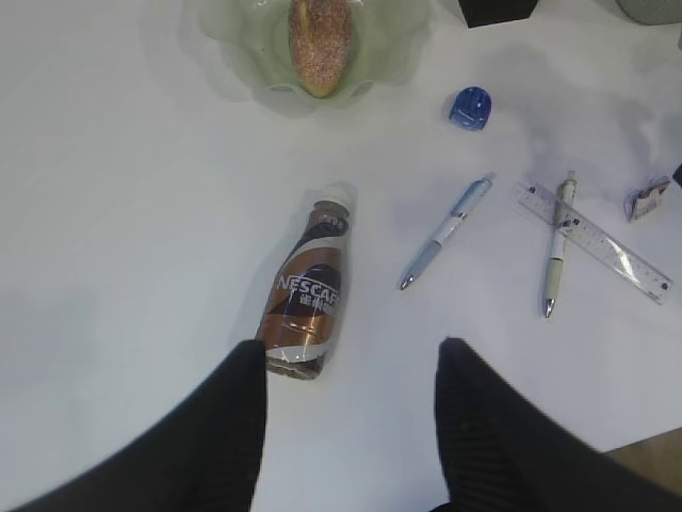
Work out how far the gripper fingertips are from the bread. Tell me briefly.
My estimate: 0.428 m.
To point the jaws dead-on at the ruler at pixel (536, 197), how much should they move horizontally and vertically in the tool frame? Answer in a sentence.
Move the gripper 0.181 m right and 0.071 m down.
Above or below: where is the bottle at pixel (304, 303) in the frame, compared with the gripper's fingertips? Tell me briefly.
The bottle at pixel (304, 303) appears above the gripper's fingertips in the frame.
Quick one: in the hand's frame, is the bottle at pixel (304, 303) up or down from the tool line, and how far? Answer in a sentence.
The gripper should go 0.119 m down.
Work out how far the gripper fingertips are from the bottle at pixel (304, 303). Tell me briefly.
My estimate: 0.285 m.
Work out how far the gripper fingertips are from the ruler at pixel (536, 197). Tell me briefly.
My estimate: 0.431 m.
